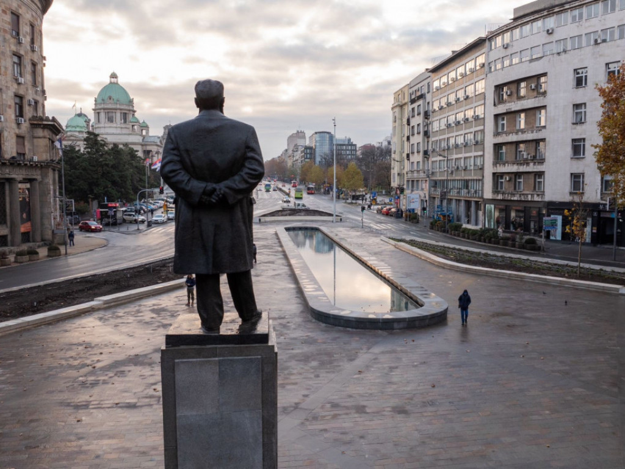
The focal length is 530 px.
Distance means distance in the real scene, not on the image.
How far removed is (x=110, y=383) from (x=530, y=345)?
1081cm

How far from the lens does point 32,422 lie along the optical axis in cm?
1004

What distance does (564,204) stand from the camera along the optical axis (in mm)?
46191

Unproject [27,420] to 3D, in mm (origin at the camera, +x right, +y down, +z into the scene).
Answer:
(-5282, 3458, 10162)

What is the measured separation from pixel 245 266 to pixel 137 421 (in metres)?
5.05

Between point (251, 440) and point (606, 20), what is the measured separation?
156ft

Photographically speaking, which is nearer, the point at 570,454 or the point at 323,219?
the point at 570,454

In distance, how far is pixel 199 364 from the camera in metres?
6.40

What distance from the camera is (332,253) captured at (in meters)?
36.7

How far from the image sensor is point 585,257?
120 ft

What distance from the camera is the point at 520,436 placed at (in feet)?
29.8

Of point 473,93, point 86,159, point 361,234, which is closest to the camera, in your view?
point 361,234

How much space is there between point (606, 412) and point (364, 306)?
10.5 metres

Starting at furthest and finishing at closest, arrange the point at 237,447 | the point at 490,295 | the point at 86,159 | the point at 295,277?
the point at 86,159 → the point at 295,277 → the point at 490,295 → the point at 237,447

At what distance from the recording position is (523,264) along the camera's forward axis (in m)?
29.1

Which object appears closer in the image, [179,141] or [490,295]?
[179,141]

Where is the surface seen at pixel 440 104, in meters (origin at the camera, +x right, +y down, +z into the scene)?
(17.62, -17.85, 71.92)

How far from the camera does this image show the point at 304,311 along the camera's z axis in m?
18.9

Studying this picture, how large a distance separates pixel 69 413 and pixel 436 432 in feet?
22.9

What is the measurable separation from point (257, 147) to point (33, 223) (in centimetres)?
4130

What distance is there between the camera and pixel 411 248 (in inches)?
1396

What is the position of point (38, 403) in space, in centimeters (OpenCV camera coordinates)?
(-548, 340, 1094)

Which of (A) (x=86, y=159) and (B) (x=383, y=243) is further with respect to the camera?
(A) (x=86, y=159)
